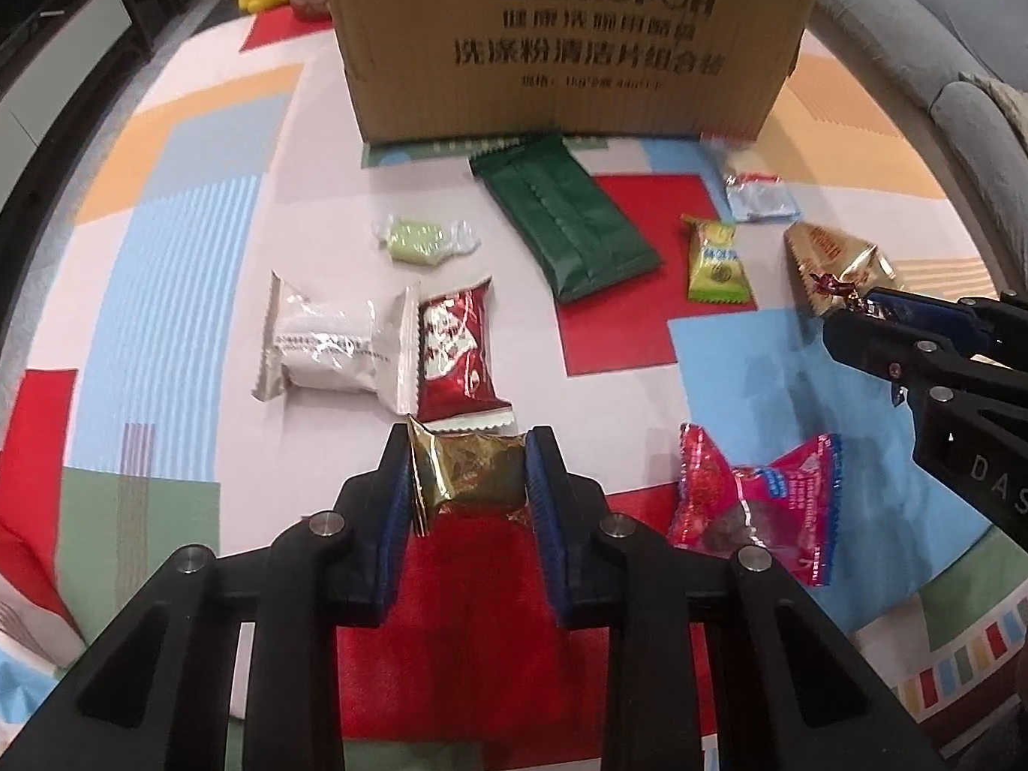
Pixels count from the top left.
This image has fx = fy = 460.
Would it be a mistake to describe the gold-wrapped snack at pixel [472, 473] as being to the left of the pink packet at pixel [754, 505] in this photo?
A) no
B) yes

A

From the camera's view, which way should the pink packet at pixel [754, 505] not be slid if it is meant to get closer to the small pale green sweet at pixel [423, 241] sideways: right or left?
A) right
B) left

A

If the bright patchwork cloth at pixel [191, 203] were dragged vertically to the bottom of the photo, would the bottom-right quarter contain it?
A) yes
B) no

B

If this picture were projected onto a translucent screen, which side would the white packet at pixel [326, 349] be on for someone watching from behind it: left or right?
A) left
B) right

B

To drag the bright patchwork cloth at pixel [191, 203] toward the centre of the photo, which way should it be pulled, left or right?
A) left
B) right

B

